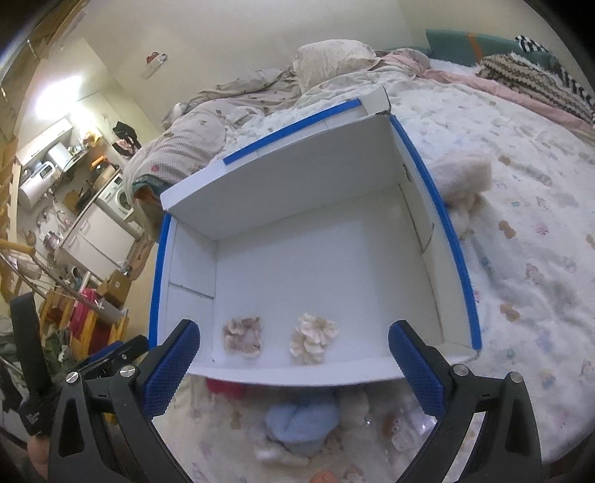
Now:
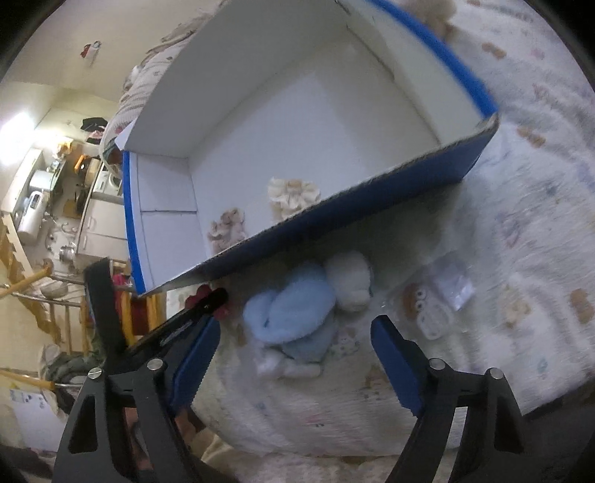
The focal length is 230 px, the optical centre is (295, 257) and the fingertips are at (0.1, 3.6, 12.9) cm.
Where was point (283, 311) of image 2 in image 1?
[303, 422]
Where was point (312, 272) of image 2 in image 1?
[329, 400]
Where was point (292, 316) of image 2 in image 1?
[309, 427]
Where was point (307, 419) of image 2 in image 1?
out of view
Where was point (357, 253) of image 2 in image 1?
[363, 392]
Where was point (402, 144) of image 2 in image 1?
[413, 314]
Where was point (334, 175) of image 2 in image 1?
[353, 324]
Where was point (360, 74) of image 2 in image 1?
[398, 238]
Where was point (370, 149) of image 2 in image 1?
[388, 310]
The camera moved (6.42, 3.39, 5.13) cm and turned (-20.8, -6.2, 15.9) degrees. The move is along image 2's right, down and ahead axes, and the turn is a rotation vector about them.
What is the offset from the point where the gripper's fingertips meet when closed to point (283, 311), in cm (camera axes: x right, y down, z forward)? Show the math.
Match in image 1: (303, 422)
Lens distortion: too large to triangulate
Depth by eye ≈ 14.7 cm
Right of the camera = (x - centre x) × depth / focal length = (283 - 295) × 14.7 / 230 = -0.8 cm
Down from the camera = (y - centre y) × depth / focal length = (311 - 257) × 14.7 / 230 = 3.5 cm
From the fingertips = (right, down, depth) - fingertips = (-0.8, 3.5, 14.7) - (0.1, 3.6, 12.9) = (-0.9, -0.1, 1.8) cm
Between the fingers? no
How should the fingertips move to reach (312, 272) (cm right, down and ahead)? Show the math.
Match in image 1: (329, 400)
Lens distortion: too large to triangulate
Depth by eye ≈ 15.0 cm
Right of the camera = (x - centre x) × depth / focal length = (312 - 295) × 15.0 / 230 = 1.1 cm
Down from the camera = (y - centre y) × depth / focal length = (272 - 257) × 15.0 / 230 = 1.0 cm
From the fingertips = (right, down, depth) - fingertips = (1.1, 1.0, 15.0) - (0.1, 3.6, 12.9) = (1.0, -2.6, 2.1) cm
Between the fingers? no
